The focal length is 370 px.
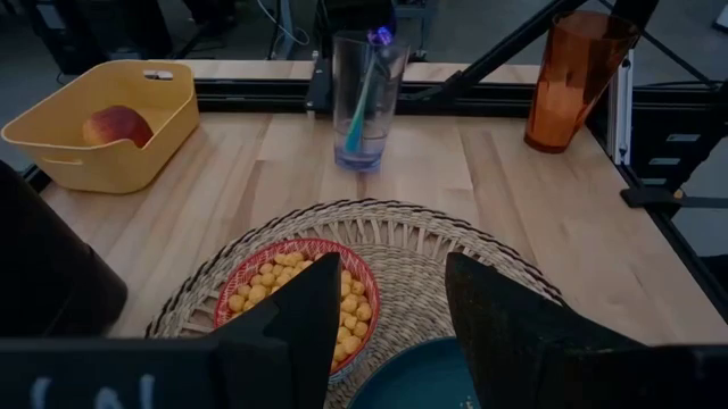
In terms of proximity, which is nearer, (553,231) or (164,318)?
(164,318)

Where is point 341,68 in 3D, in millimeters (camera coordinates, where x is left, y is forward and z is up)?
(25, 371, 141)

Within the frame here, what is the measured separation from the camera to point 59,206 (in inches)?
16.48

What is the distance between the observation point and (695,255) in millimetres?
376

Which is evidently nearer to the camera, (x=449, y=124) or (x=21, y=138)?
(x=21, y=138)

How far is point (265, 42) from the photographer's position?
2.74m

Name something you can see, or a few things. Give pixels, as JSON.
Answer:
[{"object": "clear glass", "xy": [364, 101]}]

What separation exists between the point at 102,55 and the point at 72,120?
2477mm

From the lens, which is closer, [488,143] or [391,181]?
[391,181]

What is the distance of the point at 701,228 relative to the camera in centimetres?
153.9

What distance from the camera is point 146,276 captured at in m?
0.35

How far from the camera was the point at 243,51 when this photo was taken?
2.63 m

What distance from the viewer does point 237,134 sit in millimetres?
522

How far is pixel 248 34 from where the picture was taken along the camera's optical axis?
2839mm

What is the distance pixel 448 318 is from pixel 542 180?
0.24m

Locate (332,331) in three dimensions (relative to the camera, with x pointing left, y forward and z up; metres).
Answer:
(0.008, 0.091, -0.030)

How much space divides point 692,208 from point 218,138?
200.6 centimetres

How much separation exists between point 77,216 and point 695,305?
2.085ft
